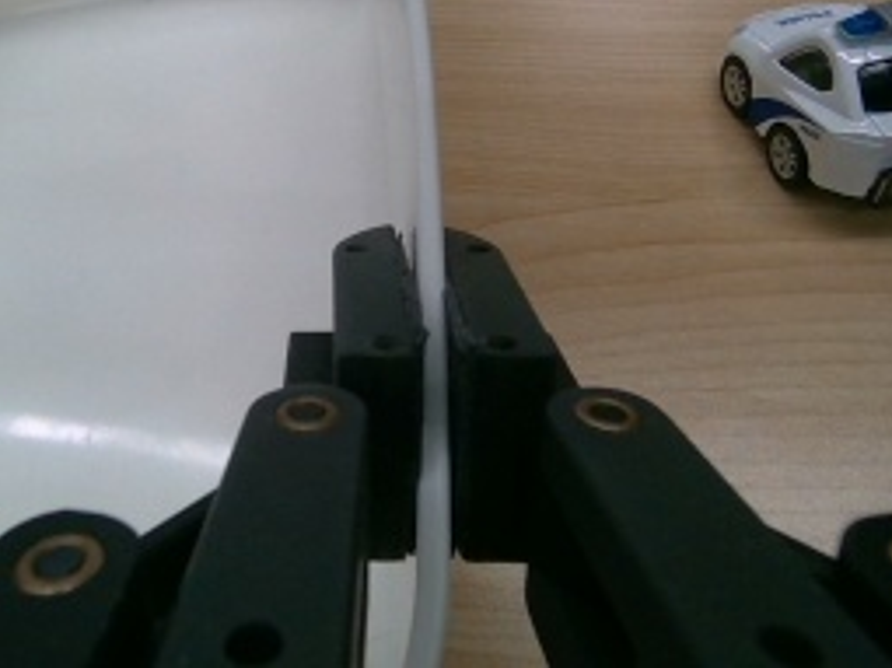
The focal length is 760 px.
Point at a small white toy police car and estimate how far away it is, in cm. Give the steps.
Pixel: (862, 99)
Opposite edges: (855, 6), (862, 198)
Span in pixels = sqrt((862 - 855)**2 + (198 - 6)**2) = 192 px
Real span ~ 4.4 cm
Distance = focal length * real span / span in pixels = 760 * 4.4 / 192 = 17.4 cm
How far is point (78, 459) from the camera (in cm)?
18.1
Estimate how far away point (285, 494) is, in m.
0.06
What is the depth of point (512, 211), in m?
0.20
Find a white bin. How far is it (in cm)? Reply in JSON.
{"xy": [19, 106], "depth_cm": 26.2}
